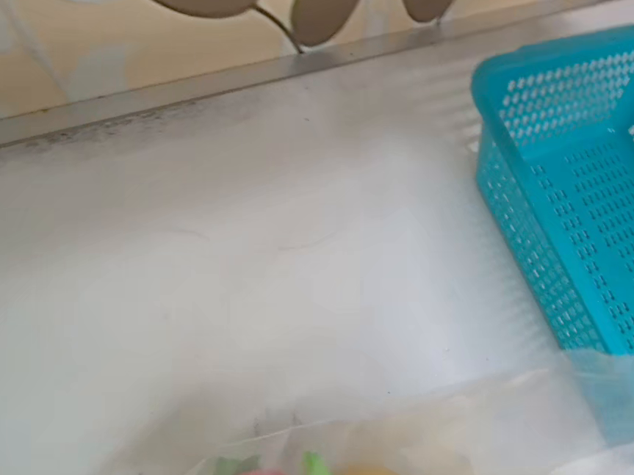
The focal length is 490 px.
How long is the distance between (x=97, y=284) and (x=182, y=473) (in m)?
0.137

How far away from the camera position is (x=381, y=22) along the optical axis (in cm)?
52.7

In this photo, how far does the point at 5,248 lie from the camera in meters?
0.401

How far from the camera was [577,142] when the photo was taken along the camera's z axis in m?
0.479

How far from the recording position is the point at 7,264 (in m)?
0.396

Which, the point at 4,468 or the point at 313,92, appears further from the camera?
the point at 313,92

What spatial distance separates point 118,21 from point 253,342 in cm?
24.0

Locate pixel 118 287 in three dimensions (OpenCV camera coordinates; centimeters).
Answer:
(-13.0, 3.6, 39.3)

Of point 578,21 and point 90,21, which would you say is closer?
point 90,21

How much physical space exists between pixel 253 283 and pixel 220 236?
0.140ft

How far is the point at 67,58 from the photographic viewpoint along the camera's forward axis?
1.439ft

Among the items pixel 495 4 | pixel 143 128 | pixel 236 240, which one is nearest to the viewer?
pixel 236 240

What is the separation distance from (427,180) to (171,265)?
220 mm

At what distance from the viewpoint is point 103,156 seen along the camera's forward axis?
1.431 feet

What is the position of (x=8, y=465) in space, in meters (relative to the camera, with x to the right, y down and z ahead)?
(-0.176, 0.130, 0.342)

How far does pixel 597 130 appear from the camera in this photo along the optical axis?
48.2cm

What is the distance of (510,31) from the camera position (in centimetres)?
55.5

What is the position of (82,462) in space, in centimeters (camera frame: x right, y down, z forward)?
(-13.9, 13.3, 34.3)

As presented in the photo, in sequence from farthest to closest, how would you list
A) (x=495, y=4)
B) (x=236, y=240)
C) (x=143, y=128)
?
(x=495, y=4), (x=143, y=128), (x=236, y=240)

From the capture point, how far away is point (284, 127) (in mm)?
460

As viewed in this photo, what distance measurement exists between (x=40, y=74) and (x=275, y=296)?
227 mm

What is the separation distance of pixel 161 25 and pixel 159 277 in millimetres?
185

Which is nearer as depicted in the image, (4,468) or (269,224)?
(4,468)
